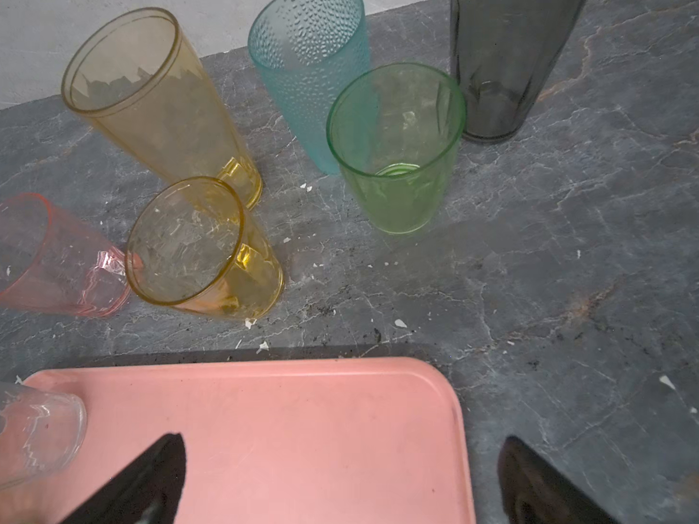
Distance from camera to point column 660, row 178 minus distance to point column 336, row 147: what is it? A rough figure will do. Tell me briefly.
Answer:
By about 3cm.
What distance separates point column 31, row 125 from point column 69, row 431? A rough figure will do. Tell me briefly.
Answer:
About 43cm.
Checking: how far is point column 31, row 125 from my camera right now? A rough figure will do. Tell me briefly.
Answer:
Around 45cm.
